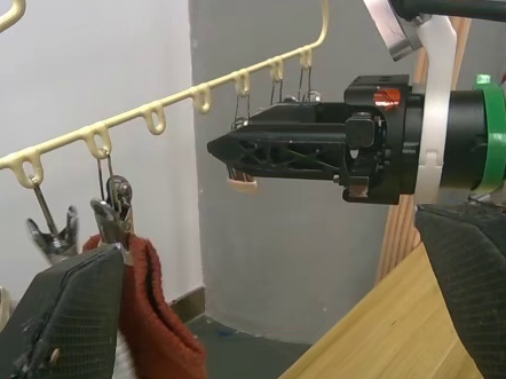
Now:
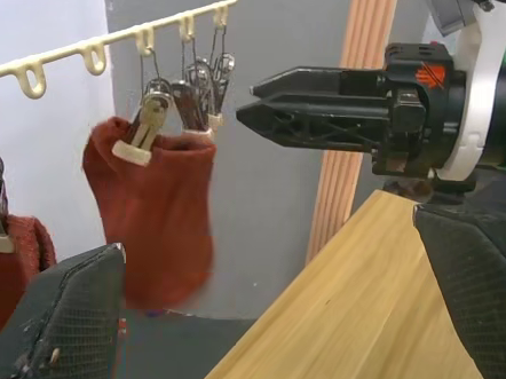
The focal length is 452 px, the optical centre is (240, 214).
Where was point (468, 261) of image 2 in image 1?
on the gripper
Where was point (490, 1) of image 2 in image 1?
moved
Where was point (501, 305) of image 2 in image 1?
on the gripper
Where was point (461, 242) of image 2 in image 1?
on the gripper
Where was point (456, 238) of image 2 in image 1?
on the gripper
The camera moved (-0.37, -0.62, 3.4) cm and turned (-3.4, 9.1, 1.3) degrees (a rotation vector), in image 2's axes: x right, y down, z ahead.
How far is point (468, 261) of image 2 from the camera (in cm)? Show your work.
In image 1: it moves with the camera, so can't triangulate
Estimated depth ~ 8.4 cm
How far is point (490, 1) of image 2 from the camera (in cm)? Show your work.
In image 1: it moved, so can't triangulate
Estimated depth ~ 17.2 cm
